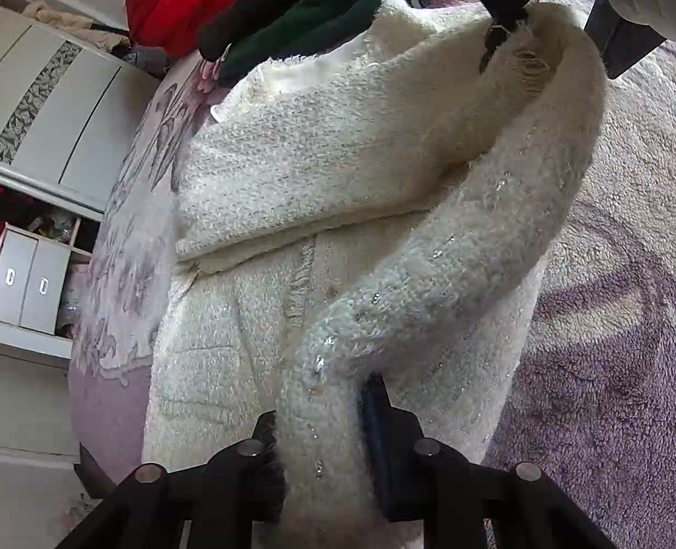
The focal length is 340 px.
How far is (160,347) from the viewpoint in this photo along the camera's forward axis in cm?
32.7

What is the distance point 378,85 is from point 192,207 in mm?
220

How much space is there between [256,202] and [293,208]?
4.7 cm

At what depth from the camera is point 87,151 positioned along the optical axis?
1.211 m

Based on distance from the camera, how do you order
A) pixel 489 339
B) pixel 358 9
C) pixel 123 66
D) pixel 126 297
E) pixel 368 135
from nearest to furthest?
pixel 489 339 → pixel 368 135 → pixel 358 9 → pixel 126 297 → pixel 123 66

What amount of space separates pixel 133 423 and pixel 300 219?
0.397 m

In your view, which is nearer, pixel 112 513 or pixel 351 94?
pixel 112 513

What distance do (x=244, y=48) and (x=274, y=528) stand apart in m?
0.530

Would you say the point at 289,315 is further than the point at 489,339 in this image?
Yes

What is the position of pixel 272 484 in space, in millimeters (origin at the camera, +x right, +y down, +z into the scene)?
(-17, 53, 73)

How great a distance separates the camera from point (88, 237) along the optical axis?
1288 millimetres

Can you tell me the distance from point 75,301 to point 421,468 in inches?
67.83

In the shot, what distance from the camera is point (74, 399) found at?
0.625 m

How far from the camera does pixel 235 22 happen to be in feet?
1.255

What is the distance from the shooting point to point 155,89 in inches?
59.41

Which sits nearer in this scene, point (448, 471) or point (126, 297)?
point (448, 471)

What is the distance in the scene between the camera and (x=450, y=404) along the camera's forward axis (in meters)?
0.135

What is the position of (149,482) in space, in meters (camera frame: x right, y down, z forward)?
(-0.045, 0.049, 0.059)

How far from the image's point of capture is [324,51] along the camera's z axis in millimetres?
353

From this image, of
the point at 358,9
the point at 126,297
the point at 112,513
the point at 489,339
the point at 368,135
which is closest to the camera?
the point at 112,513

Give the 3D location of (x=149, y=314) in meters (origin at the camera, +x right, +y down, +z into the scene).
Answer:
(-0.268, 0.053, 0.422)

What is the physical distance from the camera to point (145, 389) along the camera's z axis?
379 millimetres

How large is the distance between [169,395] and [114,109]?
1.746m
